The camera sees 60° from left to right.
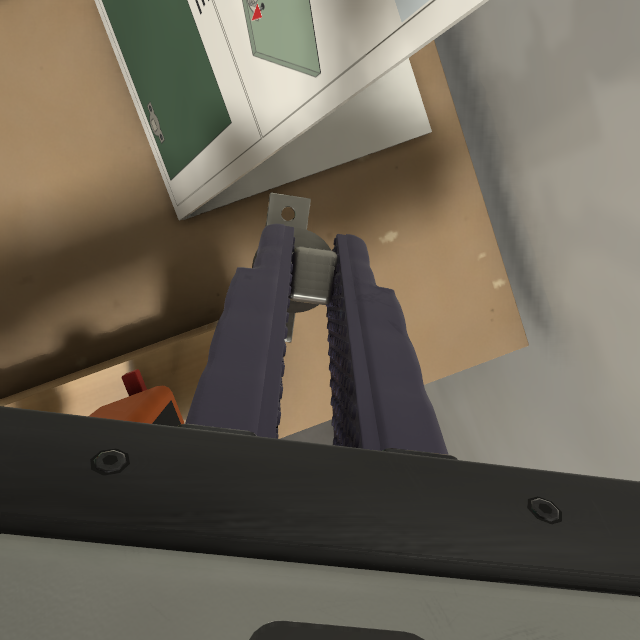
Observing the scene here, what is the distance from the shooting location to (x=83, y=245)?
0.390 meters

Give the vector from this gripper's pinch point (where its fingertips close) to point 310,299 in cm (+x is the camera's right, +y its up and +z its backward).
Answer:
(0.0, -1.6, 2.7)

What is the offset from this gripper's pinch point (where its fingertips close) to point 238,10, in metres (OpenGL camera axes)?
(-0.034, 0.118, -0.043)

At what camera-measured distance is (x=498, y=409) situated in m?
0.632

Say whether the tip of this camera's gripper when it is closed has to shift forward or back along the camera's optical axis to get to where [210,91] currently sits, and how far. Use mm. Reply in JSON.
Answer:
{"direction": "forward", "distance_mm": 87}

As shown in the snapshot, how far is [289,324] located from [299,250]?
7.1cm

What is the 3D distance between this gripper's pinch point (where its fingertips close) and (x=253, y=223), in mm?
202

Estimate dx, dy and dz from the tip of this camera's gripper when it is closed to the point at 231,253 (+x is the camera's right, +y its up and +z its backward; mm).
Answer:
(-61, 26, -192)

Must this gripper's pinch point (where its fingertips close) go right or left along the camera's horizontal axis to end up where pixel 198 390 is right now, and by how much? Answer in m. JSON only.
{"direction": "left", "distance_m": 0.020}

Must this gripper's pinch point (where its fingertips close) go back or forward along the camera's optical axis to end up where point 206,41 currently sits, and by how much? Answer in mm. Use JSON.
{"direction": "forward", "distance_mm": 73}

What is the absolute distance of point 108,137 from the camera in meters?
0.384

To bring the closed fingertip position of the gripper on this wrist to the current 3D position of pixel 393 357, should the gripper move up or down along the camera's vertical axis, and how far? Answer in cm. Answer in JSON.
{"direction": "down", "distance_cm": 3.1}

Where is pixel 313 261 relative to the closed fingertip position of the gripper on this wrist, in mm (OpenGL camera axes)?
(1, -4, 29)

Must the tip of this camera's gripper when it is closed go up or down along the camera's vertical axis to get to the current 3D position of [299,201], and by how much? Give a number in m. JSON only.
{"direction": "up", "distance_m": 0.029}

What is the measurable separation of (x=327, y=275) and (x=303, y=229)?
6.7 cm

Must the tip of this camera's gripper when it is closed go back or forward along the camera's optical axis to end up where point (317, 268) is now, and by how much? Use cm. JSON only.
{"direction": "back", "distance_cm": 2.8}

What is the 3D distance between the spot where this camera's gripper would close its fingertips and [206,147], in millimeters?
150

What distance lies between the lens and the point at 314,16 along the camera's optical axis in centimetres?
21.4

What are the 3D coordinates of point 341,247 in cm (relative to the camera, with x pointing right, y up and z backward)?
(0.7, 2.5, -18.9)
